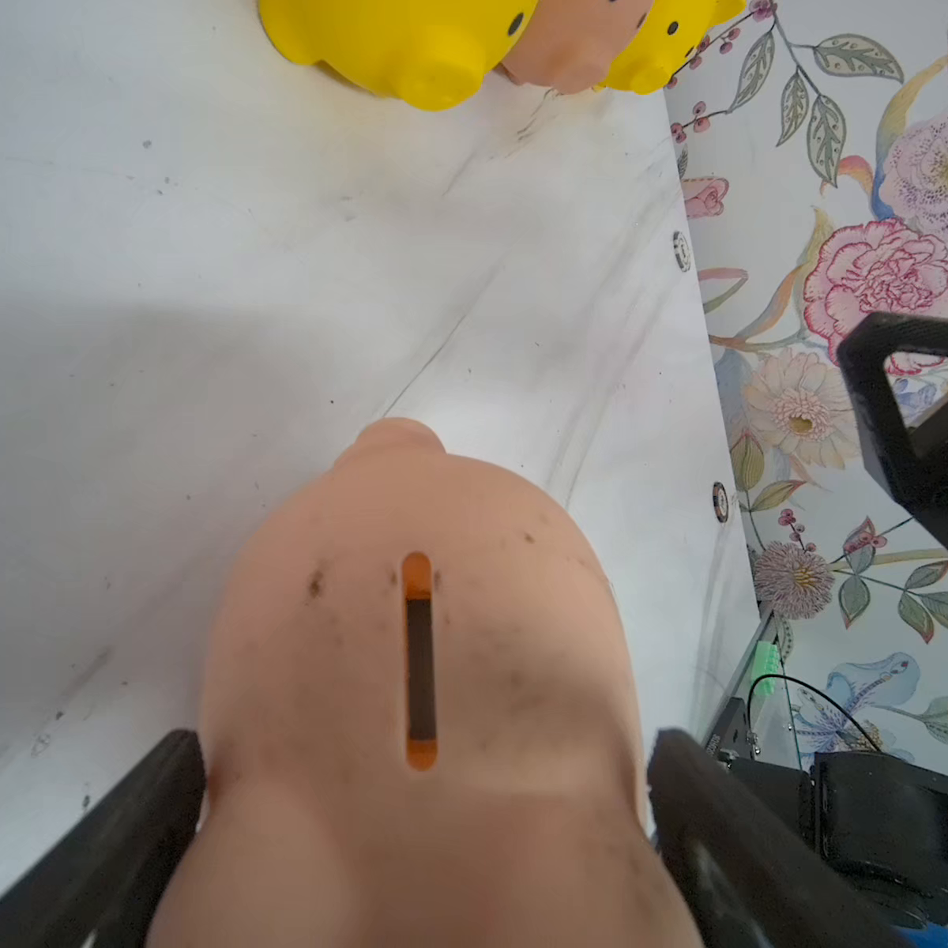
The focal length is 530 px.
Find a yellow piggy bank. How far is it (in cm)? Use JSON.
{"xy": [416, 50], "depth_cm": 17.9}
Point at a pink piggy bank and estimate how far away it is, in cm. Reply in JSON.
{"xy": [574, 37], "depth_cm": 26.7}
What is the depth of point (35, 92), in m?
0.142
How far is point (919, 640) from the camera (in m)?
0.581
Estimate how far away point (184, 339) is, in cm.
16.4
